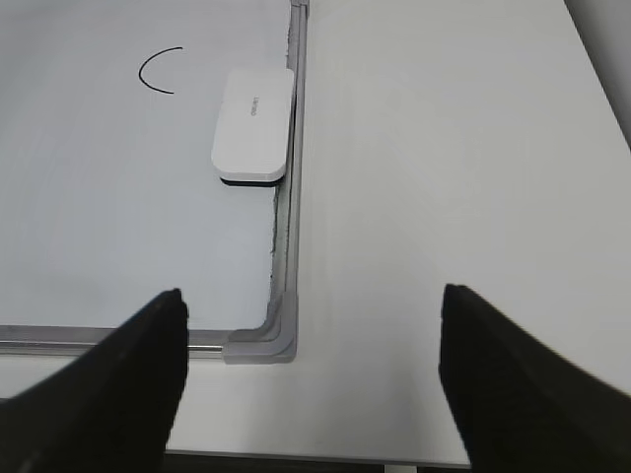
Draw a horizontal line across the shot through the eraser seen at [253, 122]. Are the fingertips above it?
no

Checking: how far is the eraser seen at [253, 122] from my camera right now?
39.8cm

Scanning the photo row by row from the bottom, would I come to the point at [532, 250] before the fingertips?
no

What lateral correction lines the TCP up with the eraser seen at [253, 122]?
left 4.3cm

